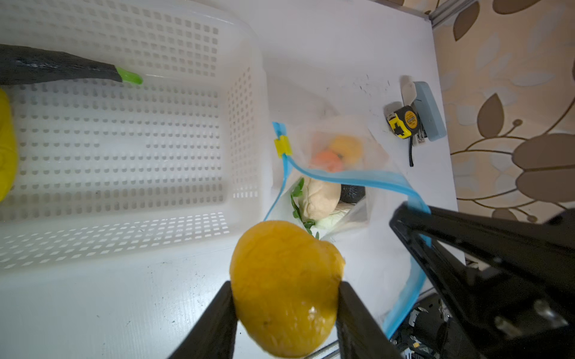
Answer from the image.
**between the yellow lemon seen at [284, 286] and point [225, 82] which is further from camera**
point [225, 82]

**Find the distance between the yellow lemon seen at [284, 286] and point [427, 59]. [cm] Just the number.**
75.0

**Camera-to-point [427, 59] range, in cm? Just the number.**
58.5

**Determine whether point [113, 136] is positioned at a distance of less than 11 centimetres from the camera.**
no

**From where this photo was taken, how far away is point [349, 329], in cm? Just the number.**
7.6

